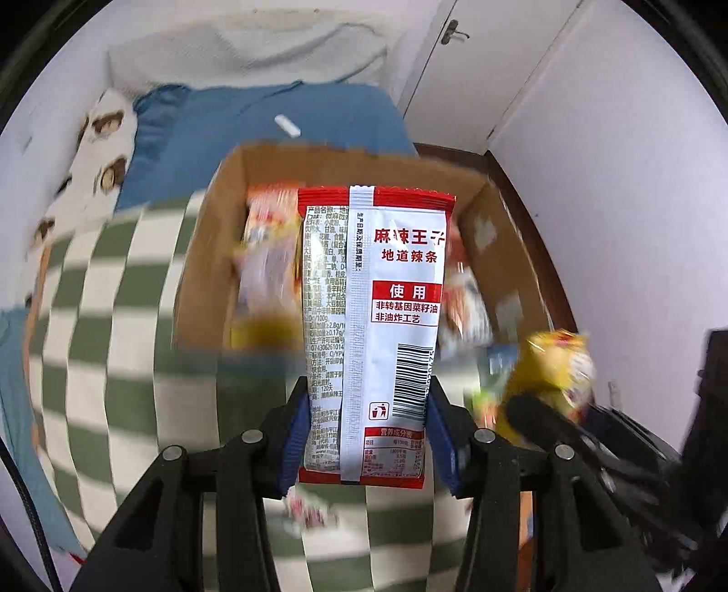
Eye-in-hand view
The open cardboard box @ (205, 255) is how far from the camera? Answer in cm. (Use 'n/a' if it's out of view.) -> Approx. 22.5 cm
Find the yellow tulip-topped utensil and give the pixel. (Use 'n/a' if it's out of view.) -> n/a
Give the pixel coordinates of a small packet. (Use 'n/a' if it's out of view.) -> (310, 508)
